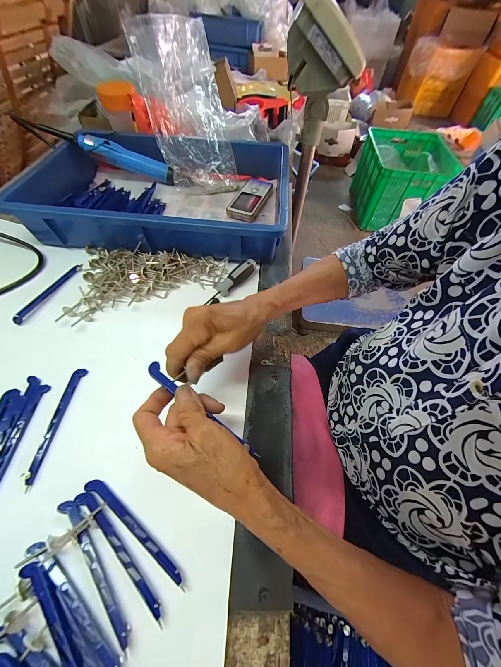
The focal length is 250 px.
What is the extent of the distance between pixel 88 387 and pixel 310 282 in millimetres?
296

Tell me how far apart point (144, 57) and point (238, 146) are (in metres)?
0.205

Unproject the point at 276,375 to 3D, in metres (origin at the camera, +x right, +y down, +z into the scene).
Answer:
(0.033, 0.052, 0.304)

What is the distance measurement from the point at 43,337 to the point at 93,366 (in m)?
0.088

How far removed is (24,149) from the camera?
1099 millimetres

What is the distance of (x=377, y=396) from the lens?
253mm

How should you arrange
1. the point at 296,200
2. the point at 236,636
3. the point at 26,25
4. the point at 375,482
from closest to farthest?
the point at 236,636 < the point at 375,482 < the point at 296,200 < the point at 26,25

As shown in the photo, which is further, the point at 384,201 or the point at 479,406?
the point at 384,201

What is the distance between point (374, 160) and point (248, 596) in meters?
2.039

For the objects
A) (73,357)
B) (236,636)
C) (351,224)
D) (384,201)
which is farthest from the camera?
(351,224)

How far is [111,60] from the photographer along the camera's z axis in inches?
26.19

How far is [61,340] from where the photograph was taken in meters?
0.340

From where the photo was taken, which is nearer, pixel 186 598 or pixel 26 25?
pixel 186 598

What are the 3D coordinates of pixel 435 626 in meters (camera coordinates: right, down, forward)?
(0.120, 0.190, 0.152)

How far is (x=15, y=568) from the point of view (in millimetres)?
206

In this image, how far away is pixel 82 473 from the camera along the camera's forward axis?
25.1 cm

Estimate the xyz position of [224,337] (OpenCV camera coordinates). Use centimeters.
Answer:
(-2.2, 0.4, 23.0)

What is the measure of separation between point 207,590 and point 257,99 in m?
1.037

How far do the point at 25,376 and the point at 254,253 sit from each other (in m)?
0.346

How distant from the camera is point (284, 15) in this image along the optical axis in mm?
1291

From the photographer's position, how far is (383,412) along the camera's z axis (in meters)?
0.244

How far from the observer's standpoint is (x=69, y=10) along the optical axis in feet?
3.511

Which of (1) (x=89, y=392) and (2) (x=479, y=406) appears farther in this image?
(1) (x=89, y=392)
